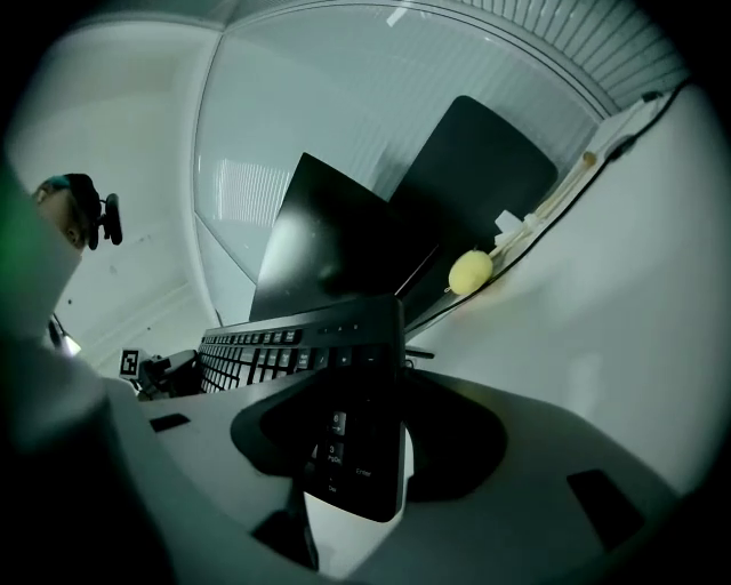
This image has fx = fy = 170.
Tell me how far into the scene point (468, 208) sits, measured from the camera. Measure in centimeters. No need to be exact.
Somewhere near 30 cm.
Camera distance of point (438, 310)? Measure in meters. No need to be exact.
Maybe 0.40 m.
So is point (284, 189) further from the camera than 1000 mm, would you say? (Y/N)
N
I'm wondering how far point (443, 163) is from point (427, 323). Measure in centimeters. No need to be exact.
Around 35 cm, point to point.
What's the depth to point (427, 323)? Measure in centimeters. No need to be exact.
Looks like 40 cm.
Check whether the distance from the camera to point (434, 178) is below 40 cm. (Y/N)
Y
